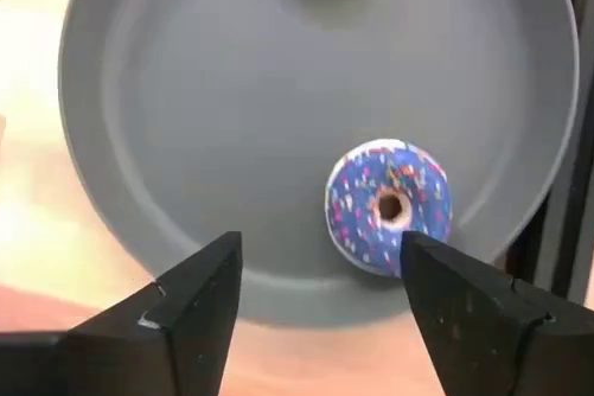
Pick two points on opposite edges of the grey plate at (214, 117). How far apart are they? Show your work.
True size: about 18.4 cm
Opposite edges: (70, 151), (566, 151)
Size in pixels = 566 - 70 = 496 px
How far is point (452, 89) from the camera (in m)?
0.159
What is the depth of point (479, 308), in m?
0.070
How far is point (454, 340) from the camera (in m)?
0.079
